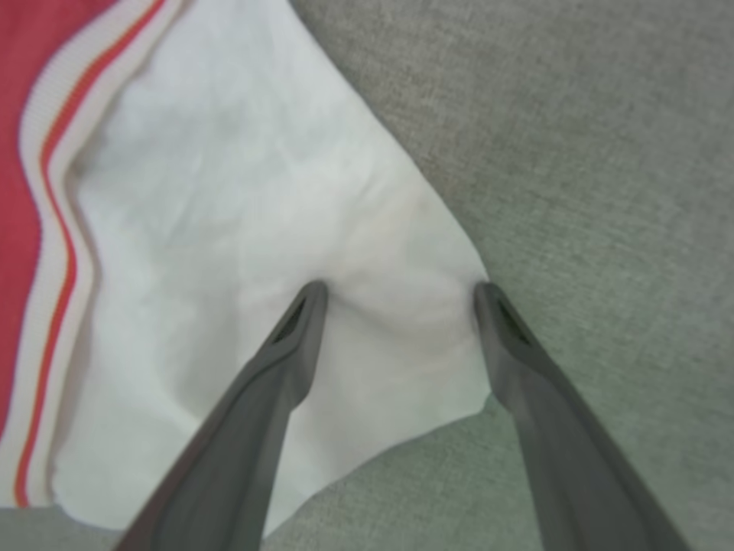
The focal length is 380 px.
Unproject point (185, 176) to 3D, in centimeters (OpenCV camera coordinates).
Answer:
(-4.4, -2.4, 9.2)

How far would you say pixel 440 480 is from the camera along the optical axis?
0.110 metres

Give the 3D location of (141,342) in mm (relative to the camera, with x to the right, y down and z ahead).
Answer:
(-60, 18, 102)

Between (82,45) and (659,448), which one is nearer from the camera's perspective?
(82,45)

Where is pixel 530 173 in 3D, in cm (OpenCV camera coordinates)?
(4.0, -2.5, 8.7)

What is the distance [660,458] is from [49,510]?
0.642 feet

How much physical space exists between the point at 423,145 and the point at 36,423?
139 mm

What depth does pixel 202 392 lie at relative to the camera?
10.6cm

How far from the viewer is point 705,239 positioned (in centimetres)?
8.9

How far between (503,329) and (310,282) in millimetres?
49

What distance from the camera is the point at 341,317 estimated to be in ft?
0.324

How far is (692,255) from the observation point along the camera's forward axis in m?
0.090

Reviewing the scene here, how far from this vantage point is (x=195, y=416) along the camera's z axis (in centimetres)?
10.7

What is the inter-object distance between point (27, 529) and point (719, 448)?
0.757 feet

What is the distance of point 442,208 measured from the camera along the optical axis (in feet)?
0.294

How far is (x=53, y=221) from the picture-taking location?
0.096 meters

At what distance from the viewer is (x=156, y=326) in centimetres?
10.1

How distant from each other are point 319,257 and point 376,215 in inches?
0.71

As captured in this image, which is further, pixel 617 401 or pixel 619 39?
pixel 617 401

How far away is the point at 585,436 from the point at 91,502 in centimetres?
14.5

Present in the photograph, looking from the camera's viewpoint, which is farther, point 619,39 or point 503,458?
point 503,458
